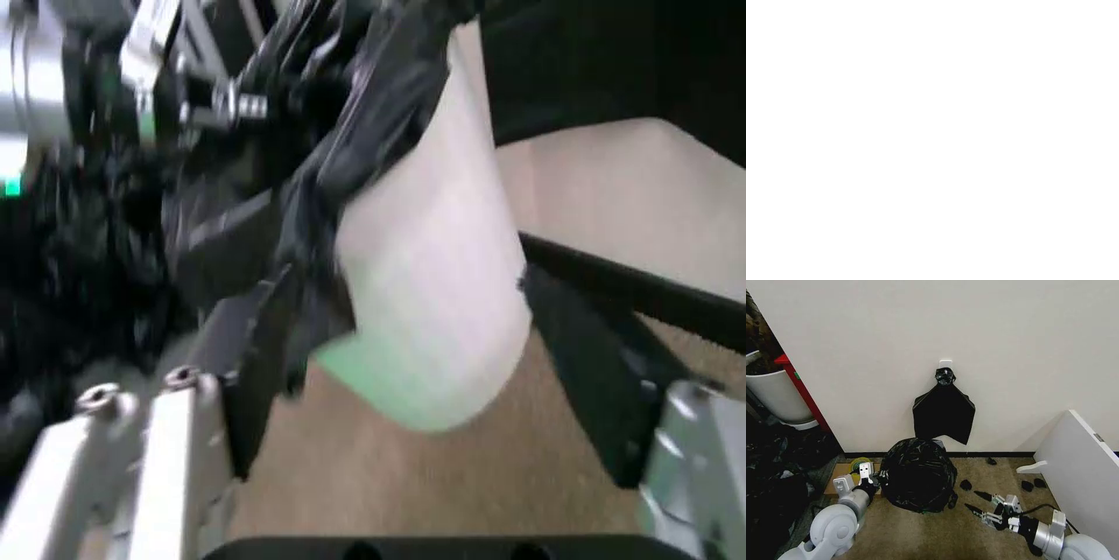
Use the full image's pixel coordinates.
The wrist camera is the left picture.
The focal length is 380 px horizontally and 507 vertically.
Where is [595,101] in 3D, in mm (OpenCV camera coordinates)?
(254, -150, 418)

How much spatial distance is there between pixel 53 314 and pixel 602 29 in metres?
1.118

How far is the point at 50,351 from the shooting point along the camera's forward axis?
0.925 metres

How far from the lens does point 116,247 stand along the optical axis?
0.817 metres

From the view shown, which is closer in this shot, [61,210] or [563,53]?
[563,53]

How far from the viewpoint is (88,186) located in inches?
31.44

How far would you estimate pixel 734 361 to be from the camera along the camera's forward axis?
428 mm

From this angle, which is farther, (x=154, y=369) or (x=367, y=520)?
(x=154, y=369)

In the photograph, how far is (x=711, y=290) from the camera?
437 mm

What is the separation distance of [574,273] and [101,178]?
0.926 meters

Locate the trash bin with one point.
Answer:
[432,290]

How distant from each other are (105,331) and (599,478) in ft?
3.248

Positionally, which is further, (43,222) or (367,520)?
(43,222)

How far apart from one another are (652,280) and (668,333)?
55 millimetres

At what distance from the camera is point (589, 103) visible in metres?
0.422

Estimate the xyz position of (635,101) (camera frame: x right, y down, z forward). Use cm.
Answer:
(28.7, -14.4, 39.9)

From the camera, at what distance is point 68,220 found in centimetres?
80.2

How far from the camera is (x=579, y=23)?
0.392 m
